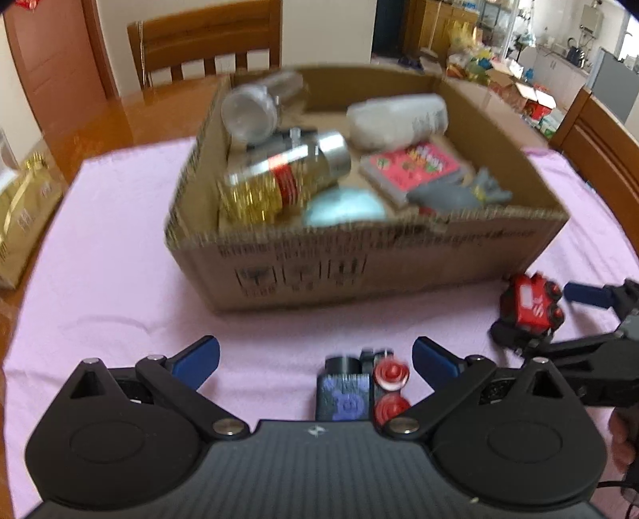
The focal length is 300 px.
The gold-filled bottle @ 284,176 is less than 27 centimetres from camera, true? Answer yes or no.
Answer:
Yes
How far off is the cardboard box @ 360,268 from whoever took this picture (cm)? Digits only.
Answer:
15.9
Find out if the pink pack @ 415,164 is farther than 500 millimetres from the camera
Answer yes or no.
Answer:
No
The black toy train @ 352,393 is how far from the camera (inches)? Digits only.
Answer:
5.4
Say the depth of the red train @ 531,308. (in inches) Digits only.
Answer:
6.5
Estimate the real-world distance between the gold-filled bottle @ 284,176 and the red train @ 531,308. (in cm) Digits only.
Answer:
19.0
